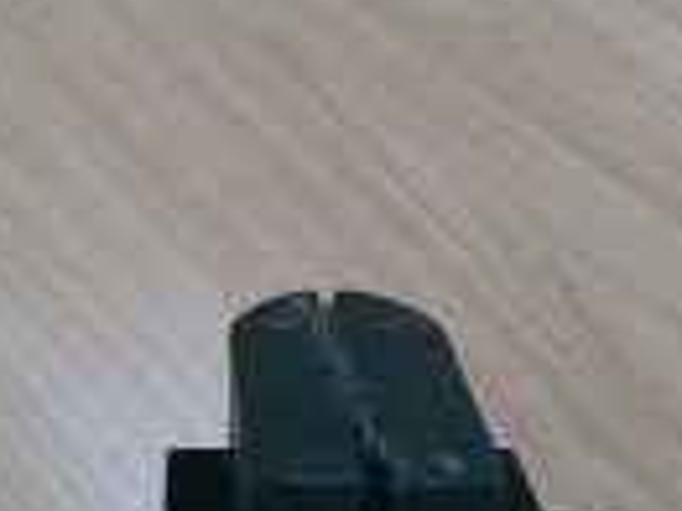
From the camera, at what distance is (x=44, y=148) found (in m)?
0.323

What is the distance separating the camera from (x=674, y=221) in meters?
0.317

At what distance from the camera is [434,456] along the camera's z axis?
0.259ft

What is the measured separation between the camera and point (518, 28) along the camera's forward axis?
0.366 metres

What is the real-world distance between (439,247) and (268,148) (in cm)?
5.9

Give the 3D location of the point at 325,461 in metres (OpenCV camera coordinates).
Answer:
(-0.001, 0.015, 0.080)

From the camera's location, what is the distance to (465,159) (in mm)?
328

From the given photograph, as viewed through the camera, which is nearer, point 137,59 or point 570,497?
point 570,497

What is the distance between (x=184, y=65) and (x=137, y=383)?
117 mm

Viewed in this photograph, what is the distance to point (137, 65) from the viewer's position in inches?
13.70

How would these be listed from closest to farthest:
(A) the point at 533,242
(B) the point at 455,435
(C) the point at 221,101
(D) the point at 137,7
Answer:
(B) the point at 455,435 < (A) the point at 533,242 < (C) the point at 221,101 < (D) the point at 137,7

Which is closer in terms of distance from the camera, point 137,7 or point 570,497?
point 570,497

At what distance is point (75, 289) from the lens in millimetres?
290

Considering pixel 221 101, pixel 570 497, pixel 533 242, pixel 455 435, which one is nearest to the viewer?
pixel 455 435

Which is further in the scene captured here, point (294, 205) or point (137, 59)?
point (137, 59)

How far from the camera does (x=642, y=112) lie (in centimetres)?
34.4

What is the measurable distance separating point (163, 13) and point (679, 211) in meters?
0.168

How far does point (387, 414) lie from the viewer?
84 millimetres

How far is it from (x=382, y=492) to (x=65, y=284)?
22.7 cm

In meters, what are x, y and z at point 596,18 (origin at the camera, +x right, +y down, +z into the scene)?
(0.079, -0.074, 0.372)

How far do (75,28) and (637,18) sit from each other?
0.582 feet

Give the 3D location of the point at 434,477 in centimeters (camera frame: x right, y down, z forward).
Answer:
(0.6, 1.5, 7.7)

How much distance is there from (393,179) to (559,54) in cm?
7.6
